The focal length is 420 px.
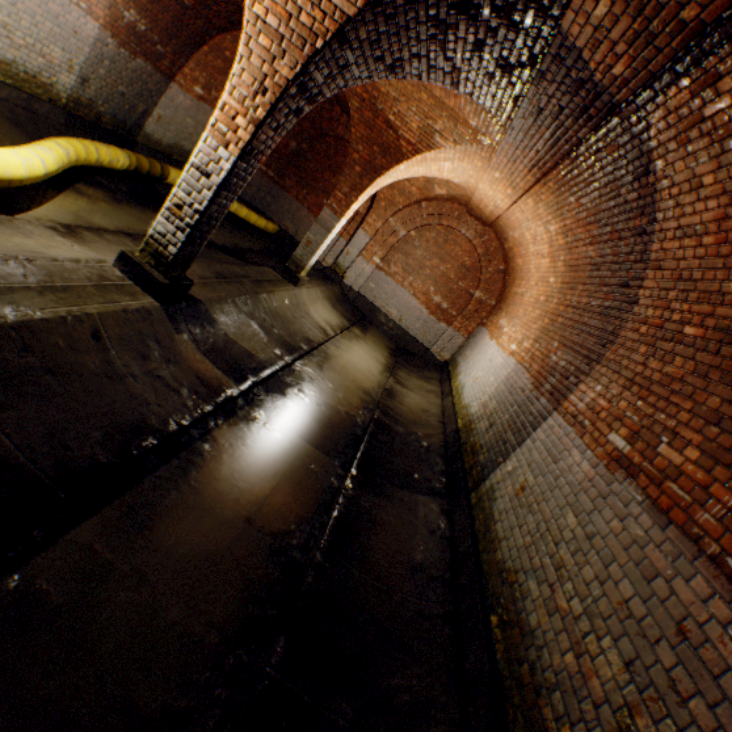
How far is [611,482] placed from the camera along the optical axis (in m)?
3.49

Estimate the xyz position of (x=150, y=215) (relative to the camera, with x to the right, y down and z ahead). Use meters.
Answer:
(-4.40, -3.07, 8.38)

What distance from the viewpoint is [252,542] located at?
3.59 metres

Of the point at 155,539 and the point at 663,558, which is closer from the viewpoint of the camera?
the point at 663,558

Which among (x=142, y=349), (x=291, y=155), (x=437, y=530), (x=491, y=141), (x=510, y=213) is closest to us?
(x=142, y=349)

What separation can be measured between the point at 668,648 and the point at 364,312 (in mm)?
12881

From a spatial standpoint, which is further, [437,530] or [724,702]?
[437,530]

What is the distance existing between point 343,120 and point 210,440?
485 inches

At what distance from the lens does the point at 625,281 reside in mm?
4855

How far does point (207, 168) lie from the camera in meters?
4.38

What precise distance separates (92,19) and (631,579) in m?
10.6

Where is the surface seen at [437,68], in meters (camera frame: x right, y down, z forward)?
(0.81, -3.39, 4.63)

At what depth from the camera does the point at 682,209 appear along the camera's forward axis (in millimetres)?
3649

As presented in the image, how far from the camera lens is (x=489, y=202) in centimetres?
981

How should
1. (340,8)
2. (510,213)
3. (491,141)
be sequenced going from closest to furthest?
(340,8)
(491,141)
(510,213)

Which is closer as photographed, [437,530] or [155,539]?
[155,539]

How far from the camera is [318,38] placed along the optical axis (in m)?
3.72

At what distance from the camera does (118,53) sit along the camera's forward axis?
7.74 metres

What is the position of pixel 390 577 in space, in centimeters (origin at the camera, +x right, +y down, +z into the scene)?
(23, 199, 406)

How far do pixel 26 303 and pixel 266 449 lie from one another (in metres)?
2.58

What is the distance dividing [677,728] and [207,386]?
14.5ft

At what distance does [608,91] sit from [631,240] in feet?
5.70

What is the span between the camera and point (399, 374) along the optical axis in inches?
430
